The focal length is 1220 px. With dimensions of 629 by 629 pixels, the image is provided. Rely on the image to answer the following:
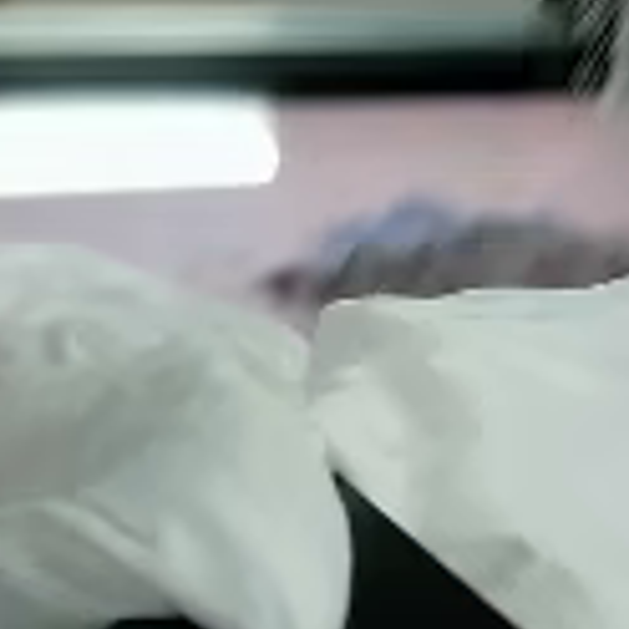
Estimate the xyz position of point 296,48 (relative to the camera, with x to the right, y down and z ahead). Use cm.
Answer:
(-1.7, -24.7, 113.4)

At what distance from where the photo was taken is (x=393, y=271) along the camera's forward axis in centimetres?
95.8

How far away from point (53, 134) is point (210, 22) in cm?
21.2

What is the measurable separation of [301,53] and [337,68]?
0.121 ft

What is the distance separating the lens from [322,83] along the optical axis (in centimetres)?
111.3

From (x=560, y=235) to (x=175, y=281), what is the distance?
1.120 ft

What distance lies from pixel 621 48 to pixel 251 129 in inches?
14.06

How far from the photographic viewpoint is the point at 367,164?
1.04 meters

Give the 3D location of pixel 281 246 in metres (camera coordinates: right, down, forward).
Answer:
(-0.026, -0.053, 0.951)

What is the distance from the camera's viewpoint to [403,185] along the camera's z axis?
3.392 feet

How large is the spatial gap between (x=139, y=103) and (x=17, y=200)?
16.3 centimetres

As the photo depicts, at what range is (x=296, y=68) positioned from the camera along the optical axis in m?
1.13

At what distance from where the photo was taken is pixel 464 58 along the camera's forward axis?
3.864 feet

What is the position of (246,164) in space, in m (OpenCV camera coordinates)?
(-0.056, -0.123, 1.006)

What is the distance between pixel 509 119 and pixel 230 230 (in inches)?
12.94

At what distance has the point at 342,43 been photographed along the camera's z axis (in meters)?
1.14

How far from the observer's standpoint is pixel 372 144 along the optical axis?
3.487ft

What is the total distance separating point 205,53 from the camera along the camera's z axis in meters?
1.11
